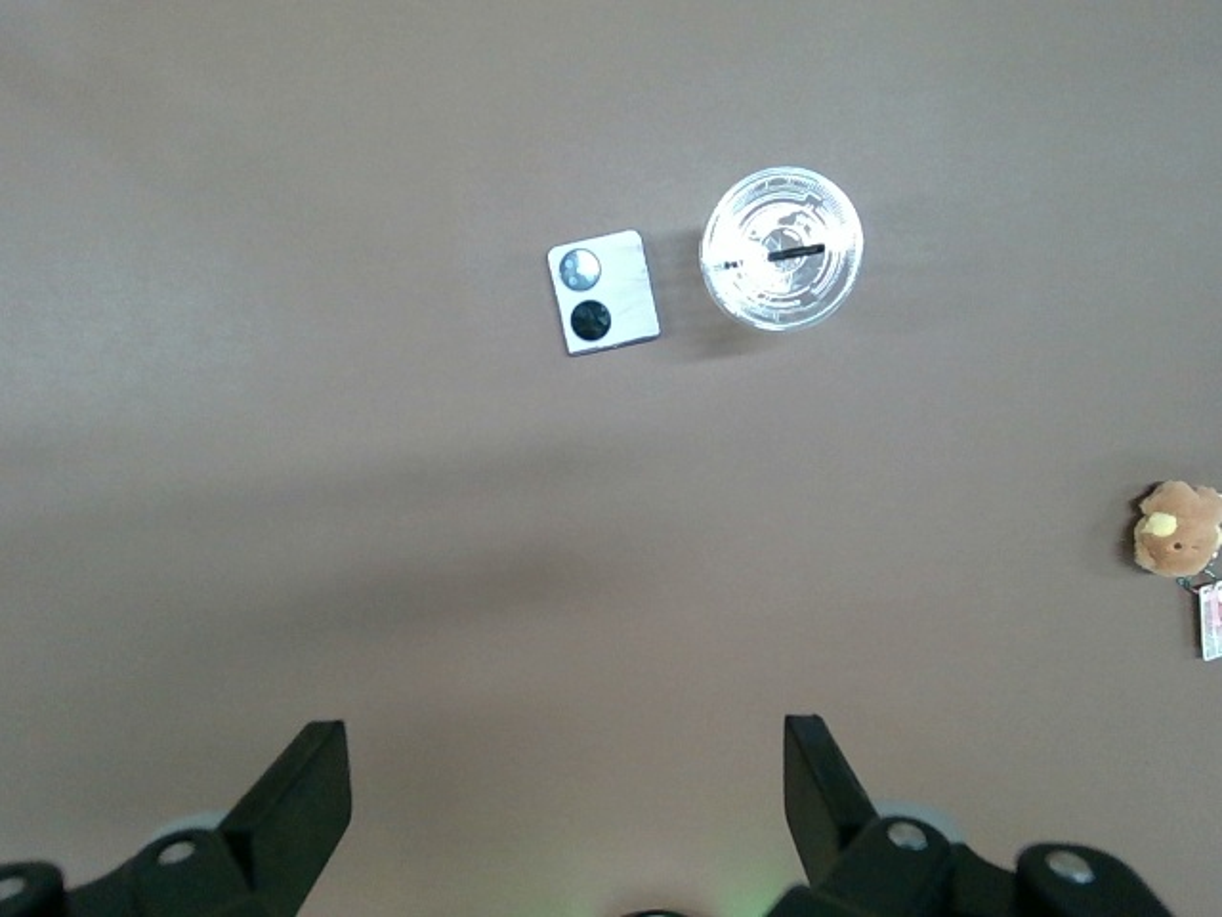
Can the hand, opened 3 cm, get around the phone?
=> No
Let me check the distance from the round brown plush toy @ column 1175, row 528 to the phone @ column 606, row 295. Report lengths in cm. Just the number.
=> 49.4
